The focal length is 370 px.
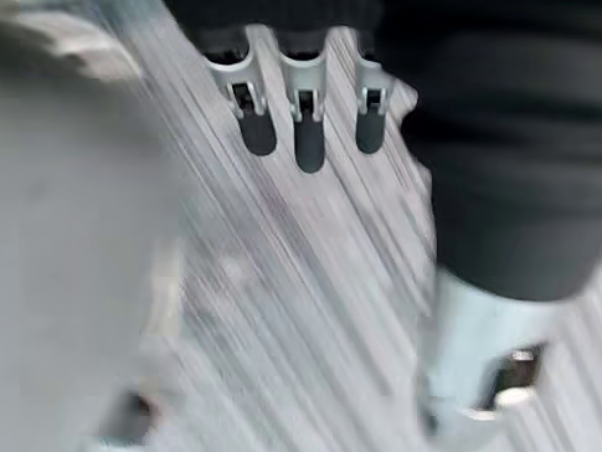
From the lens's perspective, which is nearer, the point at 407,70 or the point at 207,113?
the point at 407,70

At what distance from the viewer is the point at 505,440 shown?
691mm

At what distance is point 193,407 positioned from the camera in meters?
0.560

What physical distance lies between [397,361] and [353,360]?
0.269ft

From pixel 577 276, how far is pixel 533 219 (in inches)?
0.68

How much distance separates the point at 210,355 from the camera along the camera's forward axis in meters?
0.561

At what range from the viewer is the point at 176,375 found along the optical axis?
0.554 metres

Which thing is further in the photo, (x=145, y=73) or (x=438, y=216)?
(x=145, y=73)

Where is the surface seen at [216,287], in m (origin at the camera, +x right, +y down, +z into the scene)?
(-0.118, 0.088, 0.558)

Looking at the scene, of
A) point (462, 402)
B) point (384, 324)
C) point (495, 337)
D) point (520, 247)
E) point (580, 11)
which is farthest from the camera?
point (384, 324)

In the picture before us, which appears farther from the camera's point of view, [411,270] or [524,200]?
[411,270]

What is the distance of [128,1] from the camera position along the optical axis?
48.1 centimetres

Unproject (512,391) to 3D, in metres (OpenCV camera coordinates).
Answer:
(0.064, 0.050, 0.108)

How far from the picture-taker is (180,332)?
0.553 meters

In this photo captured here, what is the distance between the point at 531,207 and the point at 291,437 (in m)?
0.624

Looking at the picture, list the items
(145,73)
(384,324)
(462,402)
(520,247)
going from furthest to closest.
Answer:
(384,324)
(145,73)
(462,402)
(520,247)

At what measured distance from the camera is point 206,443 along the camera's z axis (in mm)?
564

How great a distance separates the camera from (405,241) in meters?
0.584

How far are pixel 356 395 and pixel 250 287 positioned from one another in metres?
0.252

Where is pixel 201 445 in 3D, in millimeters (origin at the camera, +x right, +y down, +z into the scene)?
(-139, 313, 563)

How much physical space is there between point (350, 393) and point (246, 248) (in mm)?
290

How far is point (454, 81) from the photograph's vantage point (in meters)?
0.054

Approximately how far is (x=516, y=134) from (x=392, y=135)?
54.7cm
